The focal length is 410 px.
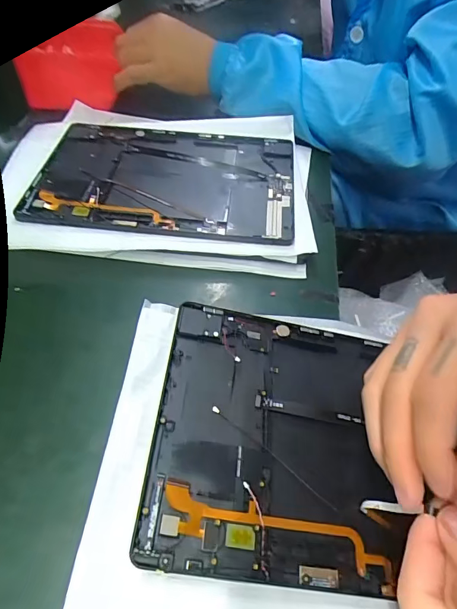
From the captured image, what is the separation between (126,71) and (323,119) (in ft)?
0.712

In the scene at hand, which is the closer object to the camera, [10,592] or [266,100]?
[10,592]

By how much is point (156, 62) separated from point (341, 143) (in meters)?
0.216

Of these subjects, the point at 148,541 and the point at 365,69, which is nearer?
the point at 148,541

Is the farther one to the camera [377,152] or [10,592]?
[377,152]

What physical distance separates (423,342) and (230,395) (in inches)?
4.42

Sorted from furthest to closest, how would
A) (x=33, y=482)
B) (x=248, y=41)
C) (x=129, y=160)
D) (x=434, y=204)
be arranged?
(x=434, y=204)
(x=248, y=41)
(x=129, y=160)
(x=33, y=482)

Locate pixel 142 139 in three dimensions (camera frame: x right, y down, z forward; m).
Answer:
(-0.088, -0.169, 0.417)

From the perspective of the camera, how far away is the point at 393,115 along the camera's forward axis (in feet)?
1.356

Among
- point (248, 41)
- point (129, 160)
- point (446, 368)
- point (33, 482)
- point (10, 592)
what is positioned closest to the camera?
point (446, 368)

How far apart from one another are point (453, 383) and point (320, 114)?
0.348 metres

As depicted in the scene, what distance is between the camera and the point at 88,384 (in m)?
0.274

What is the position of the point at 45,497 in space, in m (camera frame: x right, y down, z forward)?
(-0.102, 0.108, 0.228)

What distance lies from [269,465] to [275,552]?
0.042m

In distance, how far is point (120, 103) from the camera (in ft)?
1.530

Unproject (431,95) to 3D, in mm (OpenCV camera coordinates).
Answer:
(193, -198, 385)

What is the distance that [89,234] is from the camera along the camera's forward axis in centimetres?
33.4

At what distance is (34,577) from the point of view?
0.679 ft

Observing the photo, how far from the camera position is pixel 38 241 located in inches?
12.73

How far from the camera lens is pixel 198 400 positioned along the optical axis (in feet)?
0.793

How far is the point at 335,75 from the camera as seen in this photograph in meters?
0.439

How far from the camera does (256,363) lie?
268mm

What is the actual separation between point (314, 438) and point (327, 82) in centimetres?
37.2
